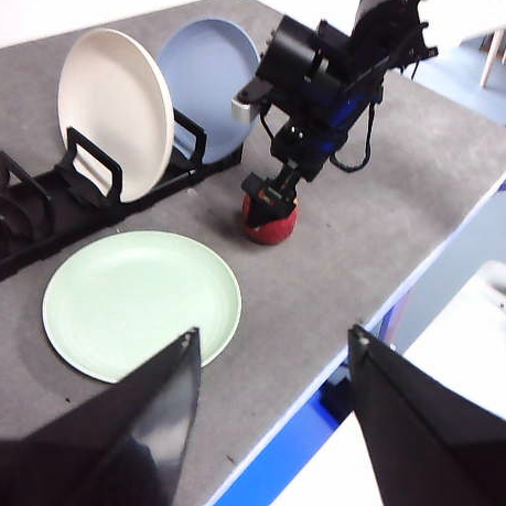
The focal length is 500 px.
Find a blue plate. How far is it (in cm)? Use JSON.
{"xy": [208, 58], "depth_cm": 70.6}
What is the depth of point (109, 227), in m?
0.62
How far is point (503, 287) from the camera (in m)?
0.67
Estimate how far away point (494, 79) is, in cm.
300.3
